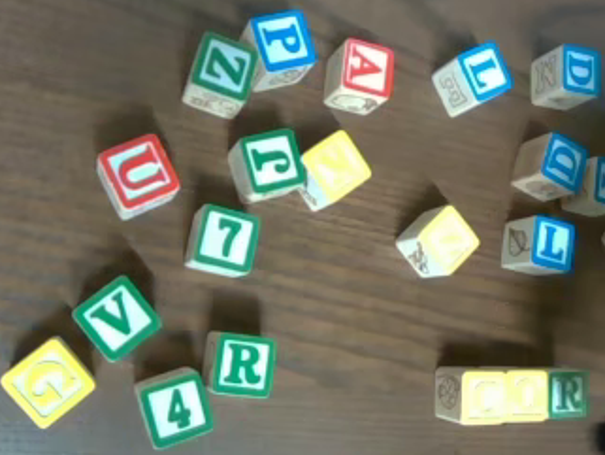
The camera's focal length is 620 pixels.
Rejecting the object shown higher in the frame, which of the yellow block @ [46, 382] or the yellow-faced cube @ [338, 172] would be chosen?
The yellow block

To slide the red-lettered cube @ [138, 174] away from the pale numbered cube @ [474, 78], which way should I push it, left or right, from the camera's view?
Left

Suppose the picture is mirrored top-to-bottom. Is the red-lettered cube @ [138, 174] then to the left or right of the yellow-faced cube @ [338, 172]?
Left

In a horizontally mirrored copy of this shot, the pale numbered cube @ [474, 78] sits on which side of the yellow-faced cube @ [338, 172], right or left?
Left

